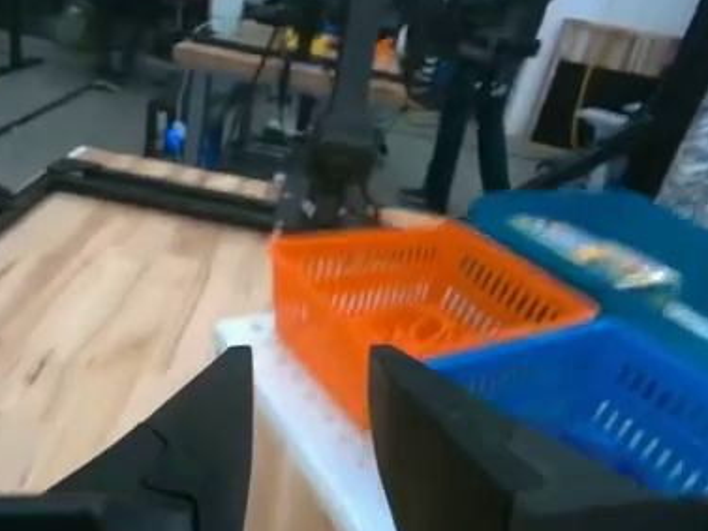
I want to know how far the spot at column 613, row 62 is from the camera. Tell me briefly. Roughly 488.0cm.
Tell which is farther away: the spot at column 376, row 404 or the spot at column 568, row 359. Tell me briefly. the spot at column 568, row 359
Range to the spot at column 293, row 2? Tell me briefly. 205.7cm.
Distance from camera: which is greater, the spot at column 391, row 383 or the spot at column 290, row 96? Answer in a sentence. That's the spot at column 290, row 96.
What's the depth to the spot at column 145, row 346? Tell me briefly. Approximately 53.4cm.
